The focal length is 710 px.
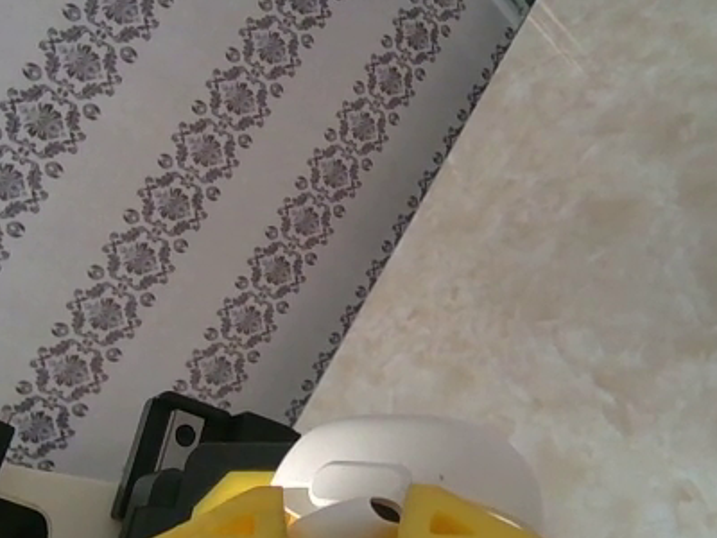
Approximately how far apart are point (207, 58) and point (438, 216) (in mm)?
270

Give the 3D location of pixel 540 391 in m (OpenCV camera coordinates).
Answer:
(0.134, 0.090, 0.523)

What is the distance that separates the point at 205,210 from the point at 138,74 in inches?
5.50

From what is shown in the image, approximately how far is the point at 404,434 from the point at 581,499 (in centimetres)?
40.1

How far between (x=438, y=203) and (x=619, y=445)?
328 mm

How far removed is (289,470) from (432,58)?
0.74 metres

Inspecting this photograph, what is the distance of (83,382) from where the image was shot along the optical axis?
64.9 centimetres

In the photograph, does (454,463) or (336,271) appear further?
(336,271)

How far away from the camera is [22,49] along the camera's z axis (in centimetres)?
56.8

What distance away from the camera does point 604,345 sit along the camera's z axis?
0.51 m

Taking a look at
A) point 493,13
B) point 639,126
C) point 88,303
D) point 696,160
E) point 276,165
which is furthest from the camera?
point 493,13

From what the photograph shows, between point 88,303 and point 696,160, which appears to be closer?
point 696,160

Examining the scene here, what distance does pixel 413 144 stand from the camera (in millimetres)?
803

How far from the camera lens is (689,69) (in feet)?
1.88

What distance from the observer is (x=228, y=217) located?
0.70 metres

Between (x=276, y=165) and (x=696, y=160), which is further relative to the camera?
(x=276, y=165)

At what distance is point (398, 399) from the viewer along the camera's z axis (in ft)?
2.05

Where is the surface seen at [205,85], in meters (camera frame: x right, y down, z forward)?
(-0.144, -0.173, 0.659)

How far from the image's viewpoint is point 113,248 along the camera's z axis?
0.64 meters

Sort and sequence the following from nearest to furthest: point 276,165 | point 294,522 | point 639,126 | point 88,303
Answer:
1. point 294,522
2. point 639,126
3. point 88,303
4. point 276,165

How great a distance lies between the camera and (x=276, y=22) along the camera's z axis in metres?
0.69

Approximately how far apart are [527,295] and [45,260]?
41.4 cm

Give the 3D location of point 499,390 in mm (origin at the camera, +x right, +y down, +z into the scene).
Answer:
(109, 94, 551)
